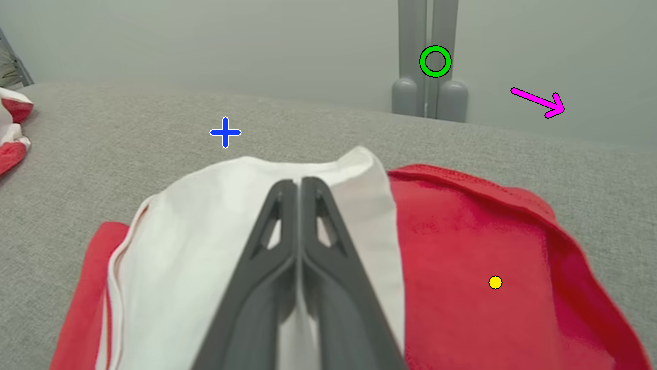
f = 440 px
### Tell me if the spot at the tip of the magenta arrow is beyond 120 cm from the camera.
no

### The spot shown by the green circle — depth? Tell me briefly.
Close to 61.6 cm.

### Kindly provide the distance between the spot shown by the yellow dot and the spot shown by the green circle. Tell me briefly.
Best guess: 50.6 cm.

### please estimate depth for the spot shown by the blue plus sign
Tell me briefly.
Close to 35.0 cm.

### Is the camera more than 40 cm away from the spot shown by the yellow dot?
no

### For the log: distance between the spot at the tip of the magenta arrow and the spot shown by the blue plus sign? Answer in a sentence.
That's roughly 45.8 cm.

